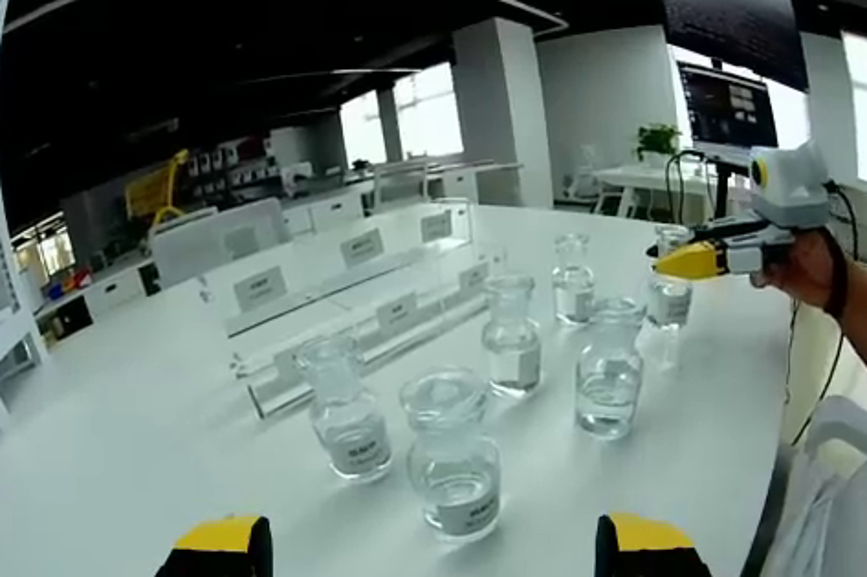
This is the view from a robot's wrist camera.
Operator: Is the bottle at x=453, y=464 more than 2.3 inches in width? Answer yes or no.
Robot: no
